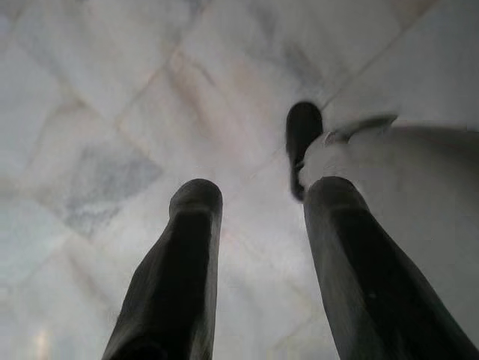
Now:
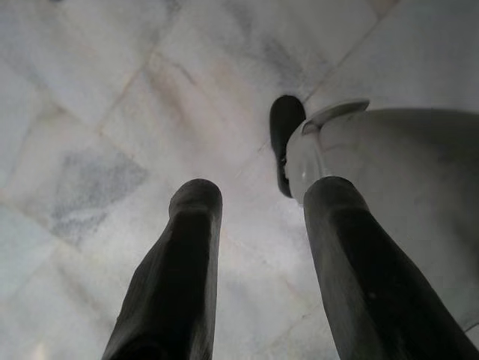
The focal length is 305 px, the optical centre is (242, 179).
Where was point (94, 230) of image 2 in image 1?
[106, 223]
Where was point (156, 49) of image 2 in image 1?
[177, 49]
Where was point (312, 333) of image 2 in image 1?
[316, 338]
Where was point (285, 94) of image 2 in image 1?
[303, 101]
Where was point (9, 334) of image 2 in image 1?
[18, 319]
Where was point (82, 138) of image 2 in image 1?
[100, 132]
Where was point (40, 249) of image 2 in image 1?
[53, 239]
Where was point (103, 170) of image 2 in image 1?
[119, 165]
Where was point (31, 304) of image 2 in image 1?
[41, 292]
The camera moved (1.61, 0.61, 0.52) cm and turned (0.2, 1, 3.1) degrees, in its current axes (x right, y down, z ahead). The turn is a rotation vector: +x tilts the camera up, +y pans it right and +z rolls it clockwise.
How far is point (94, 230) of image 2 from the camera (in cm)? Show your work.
Match in image 1: (106, 223)
Lens distortion: small
Without the rotation = (106, 223) rotated by (-0.2, -1, -3.1) degrees = (102, 232)
Parallax in x = 102 - 94 = 8 px, too small to triangulate
Estimated depth ≈ 63.9 cm
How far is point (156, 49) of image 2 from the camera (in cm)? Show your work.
Match in image 1: (177, 49)
Lens distortion: small
Without the rotation = (177, 49) rotated by (-0.2, -1, -3.1) degrees = (165, 54)
Parallax in x = 165 - 156 = 9 px, too small to triangulate
Estimated depth ≈ 55.8 cm
